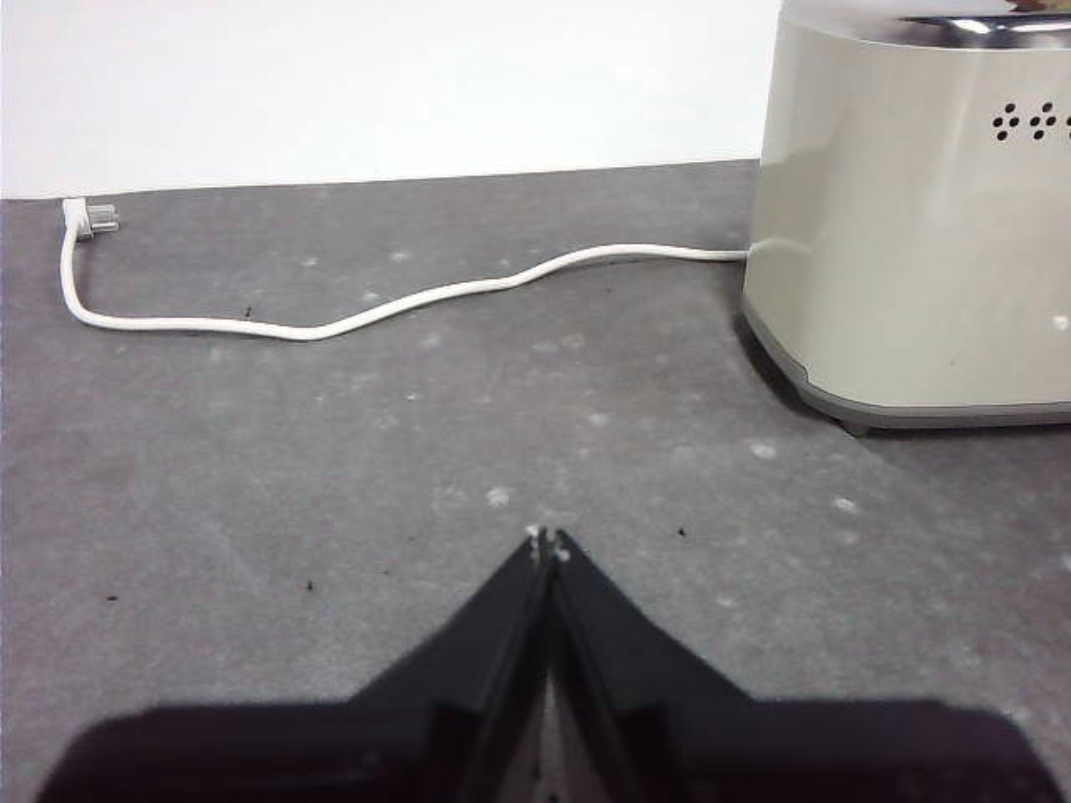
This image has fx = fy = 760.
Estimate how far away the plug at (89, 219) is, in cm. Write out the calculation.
Actual span ≈ 4.1 cm
Opposite edges: (66, 219), (117, 219)
Apparent span = 117 - 66 = 51 px
Distance = focal length · actual span / apparent span = 760 · 4.1 / 51 = 61.1 cm
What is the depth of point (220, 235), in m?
0.61
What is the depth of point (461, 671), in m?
0.08
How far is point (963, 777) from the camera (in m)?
0.05
